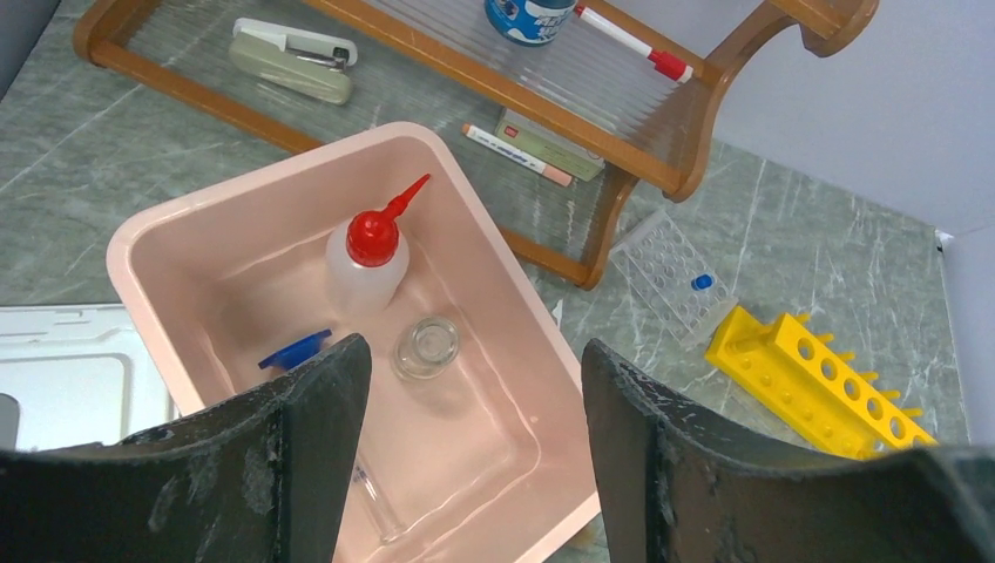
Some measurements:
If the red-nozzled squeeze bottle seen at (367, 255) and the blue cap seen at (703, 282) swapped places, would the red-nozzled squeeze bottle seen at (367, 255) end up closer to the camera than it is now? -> No.
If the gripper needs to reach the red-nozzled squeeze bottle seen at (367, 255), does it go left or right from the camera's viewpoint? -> Left.
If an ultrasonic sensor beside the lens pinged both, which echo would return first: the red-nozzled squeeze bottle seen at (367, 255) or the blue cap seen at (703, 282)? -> The red-nozzled squeeze bottle.
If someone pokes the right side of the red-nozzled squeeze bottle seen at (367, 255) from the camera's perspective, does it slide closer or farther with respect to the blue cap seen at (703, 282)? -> Farther.
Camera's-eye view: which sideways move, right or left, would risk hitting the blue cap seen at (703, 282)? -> Right.
